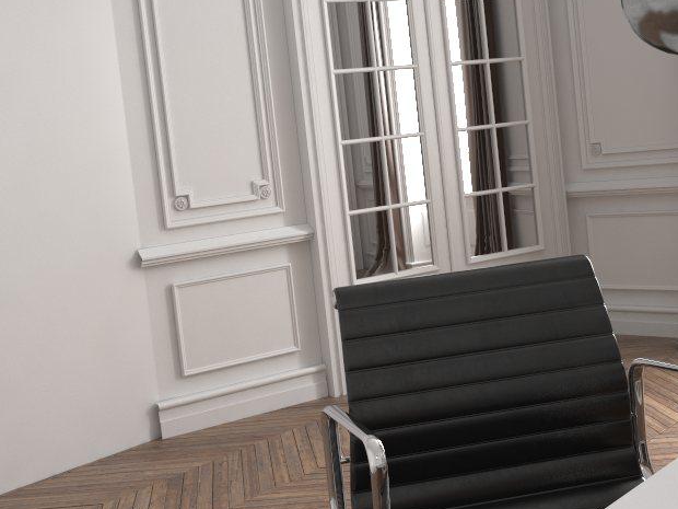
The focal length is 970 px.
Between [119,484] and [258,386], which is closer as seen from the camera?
[119,484]

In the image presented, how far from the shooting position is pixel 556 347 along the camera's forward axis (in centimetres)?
171

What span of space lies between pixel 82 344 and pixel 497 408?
2559mm

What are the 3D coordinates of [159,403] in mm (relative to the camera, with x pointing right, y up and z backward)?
(-771, -636, -4135)

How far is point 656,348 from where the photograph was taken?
487 centimetres

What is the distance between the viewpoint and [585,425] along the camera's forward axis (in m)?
1.72

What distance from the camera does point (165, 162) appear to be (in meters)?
4.13

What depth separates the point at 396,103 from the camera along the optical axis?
469 centimetres

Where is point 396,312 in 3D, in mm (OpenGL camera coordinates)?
(97, -99, -1671)

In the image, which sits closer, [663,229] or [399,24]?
[399,24]

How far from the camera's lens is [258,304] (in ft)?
14.4

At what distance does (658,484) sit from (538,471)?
1.96 feet

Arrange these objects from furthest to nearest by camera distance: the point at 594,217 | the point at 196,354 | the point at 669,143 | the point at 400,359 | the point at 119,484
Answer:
1. the point at 594,217
2. the point at 669,143
3. the point at 196,354
4. the point at 119,484
5. the point at 400,359

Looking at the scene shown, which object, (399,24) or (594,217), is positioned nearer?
(399,24)

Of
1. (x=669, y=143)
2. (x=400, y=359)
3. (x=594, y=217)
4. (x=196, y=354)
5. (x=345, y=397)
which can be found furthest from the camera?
(x=594, y=217)

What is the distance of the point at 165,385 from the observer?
4.17m

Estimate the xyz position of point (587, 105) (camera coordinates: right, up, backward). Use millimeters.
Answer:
(1317, 791, -5187)

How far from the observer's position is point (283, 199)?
443cm

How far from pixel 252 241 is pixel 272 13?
105 cm

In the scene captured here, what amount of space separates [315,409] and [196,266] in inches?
33.0

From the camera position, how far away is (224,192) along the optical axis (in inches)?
169

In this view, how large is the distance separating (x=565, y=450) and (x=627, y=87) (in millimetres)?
3691

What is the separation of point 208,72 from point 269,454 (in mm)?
1663
